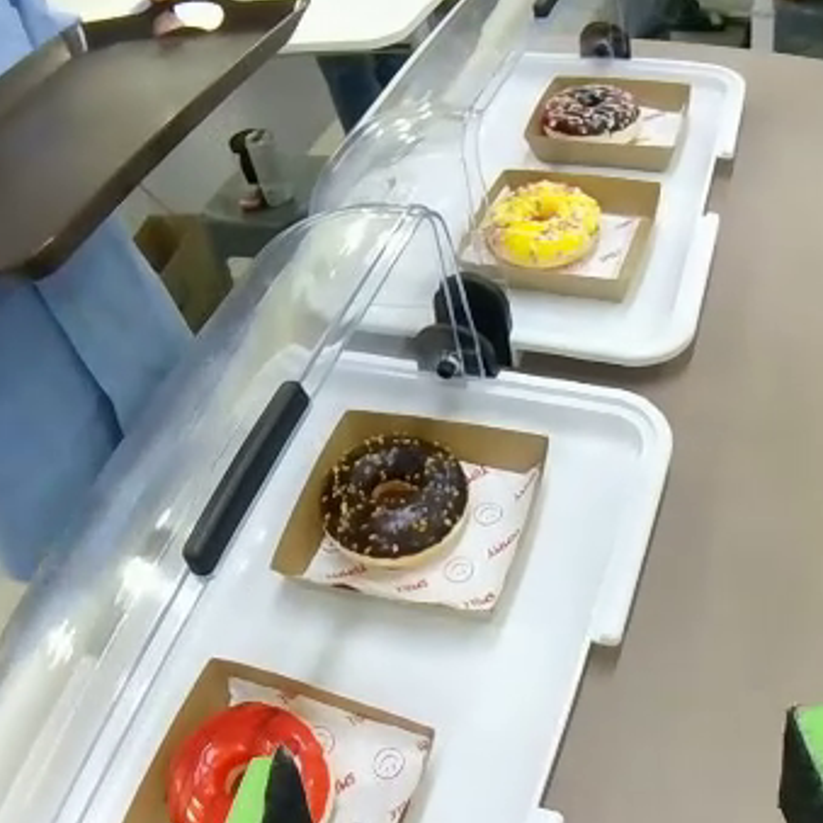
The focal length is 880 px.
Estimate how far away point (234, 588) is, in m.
0.55
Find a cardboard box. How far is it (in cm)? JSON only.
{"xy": [646, 151], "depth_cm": 73.3}
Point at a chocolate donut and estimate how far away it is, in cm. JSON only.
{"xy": [394, 501], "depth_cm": 53.4}
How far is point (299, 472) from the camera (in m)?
0.59
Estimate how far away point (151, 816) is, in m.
0.44
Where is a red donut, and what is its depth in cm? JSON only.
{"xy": [209, 763], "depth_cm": 43.7}
